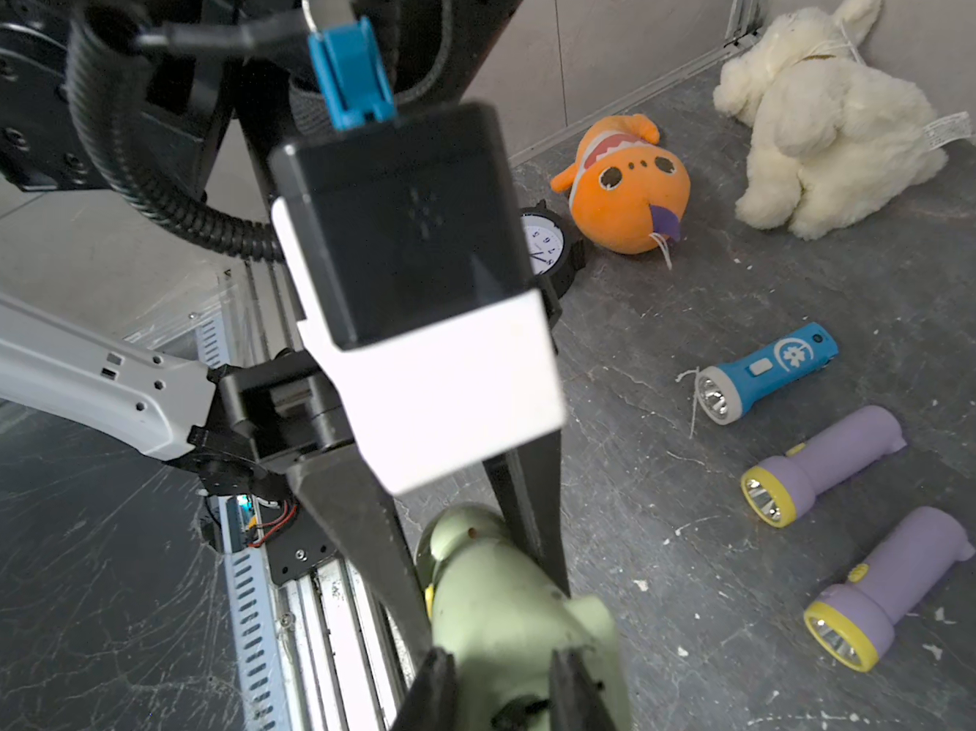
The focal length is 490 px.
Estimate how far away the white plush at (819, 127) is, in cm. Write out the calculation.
Real span ≈ 20.9 cm
Opposite edges: (772, 23), (860, 218)
Span in the image = √((860 − 772)² + (218 − 23)²) = 214 px
Distance = focal length × real span ÷ span in the image = 490 × 20.9 ÷ 214 = 47.9 cm
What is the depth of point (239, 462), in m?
0.42
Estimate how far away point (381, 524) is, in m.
0.14
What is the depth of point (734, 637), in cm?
37.1
